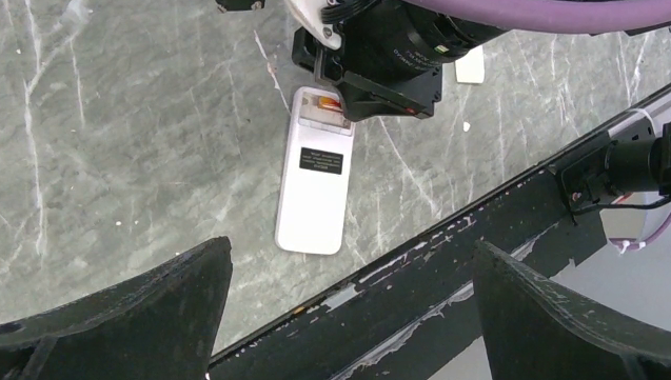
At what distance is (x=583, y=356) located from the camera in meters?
0.069

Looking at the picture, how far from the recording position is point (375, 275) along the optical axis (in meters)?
0.403

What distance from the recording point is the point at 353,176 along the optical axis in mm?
400

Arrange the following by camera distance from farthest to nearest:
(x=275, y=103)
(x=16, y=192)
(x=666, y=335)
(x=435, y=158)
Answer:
(x=435, y=158), (x=275, y=103), (x=16, y=192), (x=666, y=335)

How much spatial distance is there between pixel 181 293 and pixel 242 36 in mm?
295

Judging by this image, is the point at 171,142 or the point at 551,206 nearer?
the point at 171,142

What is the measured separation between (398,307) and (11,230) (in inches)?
11.69

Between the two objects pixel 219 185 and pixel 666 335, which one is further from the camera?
pixel 219 185

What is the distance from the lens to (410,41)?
23.8 cm

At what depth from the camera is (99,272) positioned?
31.8 centimetres

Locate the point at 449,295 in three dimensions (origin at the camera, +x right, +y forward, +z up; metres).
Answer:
(0.111, 0.435, -0.103)

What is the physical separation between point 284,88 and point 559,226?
0.343 metres

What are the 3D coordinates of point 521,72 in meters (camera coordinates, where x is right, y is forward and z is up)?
(0.208, 0.493, 0.131)

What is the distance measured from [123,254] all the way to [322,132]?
0.171 metres

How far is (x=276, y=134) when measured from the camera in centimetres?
37.4

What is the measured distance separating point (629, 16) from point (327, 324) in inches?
12.35

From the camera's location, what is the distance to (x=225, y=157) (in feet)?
1.169

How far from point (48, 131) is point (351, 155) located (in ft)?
0.725

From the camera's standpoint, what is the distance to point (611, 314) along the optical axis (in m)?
0.084

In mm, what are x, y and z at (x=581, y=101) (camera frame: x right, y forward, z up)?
(301, 533, 108)

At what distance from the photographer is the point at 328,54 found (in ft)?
0.820

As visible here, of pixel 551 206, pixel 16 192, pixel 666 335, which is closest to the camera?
pixel 666 335
